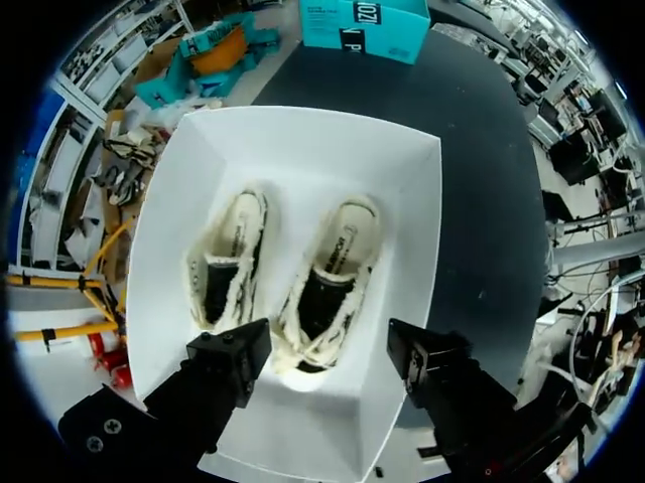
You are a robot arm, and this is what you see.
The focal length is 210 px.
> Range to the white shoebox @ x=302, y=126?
0.198 m
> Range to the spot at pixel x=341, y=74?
0.340 m
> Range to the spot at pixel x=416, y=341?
0.081 m
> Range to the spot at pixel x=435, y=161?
0.172 m
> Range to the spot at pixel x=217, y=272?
0.209 m
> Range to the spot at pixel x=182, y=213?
0.231 m
